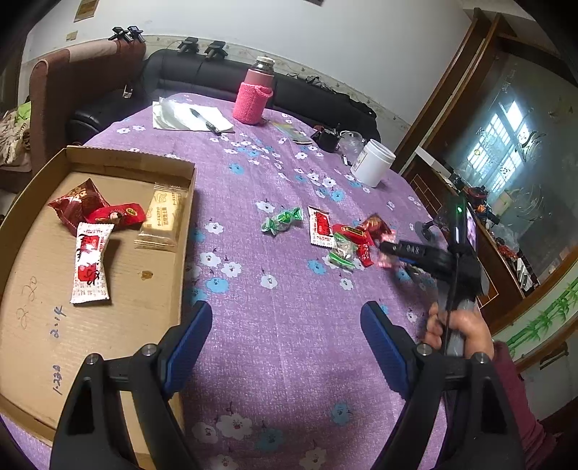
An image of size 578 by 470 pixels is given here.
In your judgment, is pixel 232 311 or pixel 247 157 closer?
pixel 232 311

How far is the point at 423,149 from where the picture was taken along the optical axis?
1.272 meters

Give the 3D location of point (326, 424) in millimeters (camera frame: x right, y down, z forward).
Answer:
(34, 157, 143)

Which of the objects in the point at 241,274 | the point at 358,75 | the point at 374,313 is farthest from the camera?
the point at 358,75

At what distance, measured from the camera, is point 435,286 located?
36.5 centimetres

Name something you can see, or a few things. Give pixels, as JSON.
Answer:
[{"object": "box", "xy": [33, 203]}]

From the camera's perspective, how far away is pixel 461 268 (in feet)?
0.603

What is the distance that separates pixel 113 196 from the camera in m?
0.198

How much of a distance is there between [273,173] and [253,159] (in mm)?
55

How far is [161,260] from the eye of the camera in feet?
0.612

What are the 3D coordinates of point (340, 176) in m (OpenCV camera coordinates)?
(0.125, -0.158, 0.496)

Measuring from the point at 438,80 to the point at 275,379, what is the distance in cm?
234.5

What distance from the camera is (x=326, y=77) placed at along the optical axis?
132.4 cm

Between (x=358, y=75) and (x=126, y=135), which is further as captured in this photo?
(x=358, y=75)

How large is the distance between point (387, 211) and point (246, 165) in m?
0.333

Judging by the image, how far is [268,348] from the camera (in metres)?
0.178

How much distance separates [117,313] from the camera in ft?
0.437

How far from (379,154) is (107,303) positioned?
0.572m
